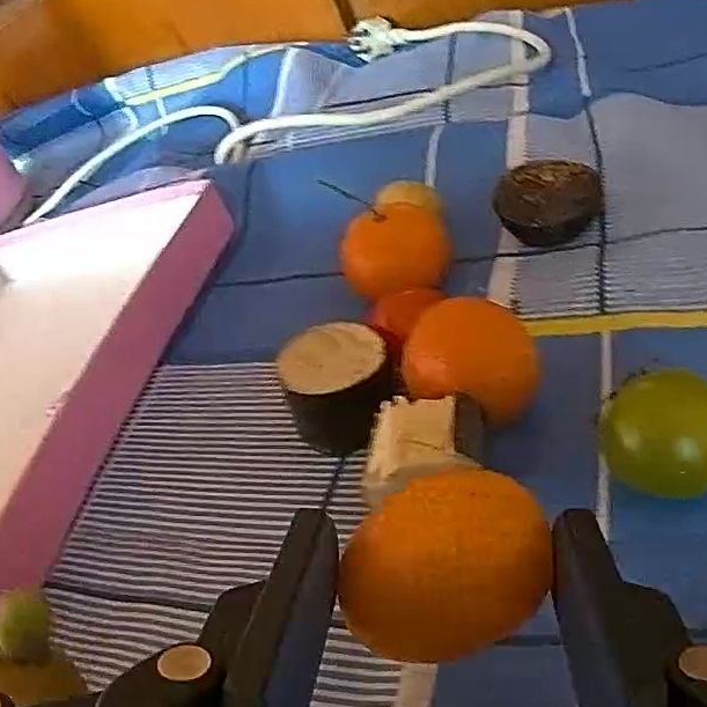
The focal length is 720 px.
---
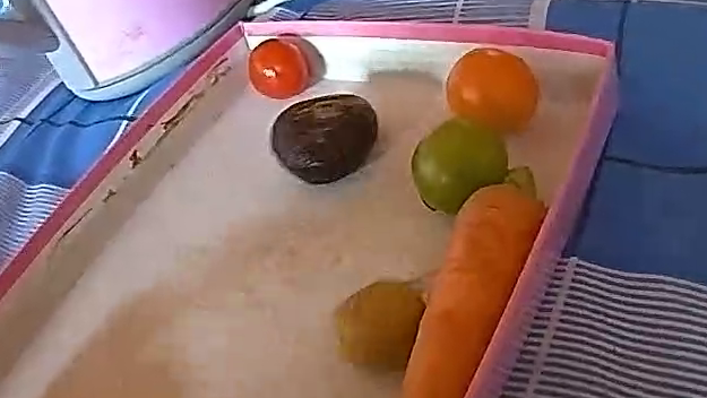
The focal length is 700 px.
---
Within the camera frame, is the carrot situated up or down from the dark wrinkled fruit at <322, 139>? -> down
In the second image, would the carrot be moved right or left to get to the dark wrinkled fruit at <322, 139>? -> left
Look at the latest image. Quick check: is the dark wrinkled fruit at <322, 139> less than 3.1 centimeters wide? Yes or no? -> no
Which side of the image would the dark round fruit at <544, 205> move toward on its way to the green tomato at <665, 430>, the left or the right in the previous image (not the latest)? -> right
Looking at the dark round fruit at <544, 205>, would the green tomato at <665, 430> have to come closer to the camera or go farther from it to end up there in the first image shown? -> farther
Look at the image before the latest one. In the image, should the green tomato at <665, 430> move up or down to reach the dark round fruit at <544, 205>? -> up
